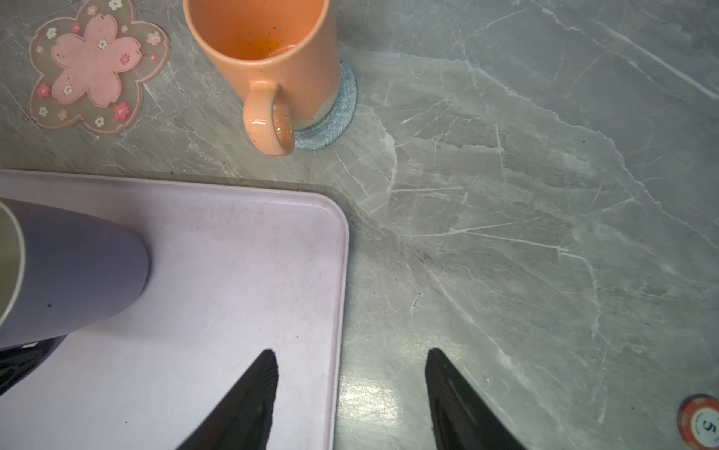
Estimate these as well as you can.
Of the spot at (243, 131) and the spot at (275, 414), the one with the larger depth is the spot at (243, 131).
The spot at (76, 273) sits 15.8 centimeters from the camera.
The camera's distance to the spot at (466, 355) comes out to 20.9 centimeters.
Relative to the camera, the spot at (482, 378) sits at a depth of 20.6 centimeters.
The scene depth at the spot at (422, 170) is 23.2 centimeters.
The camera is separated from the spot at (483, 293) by 21.5 centimeters.
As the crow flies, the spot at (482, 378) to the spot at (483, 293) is 6.3 centimeters.
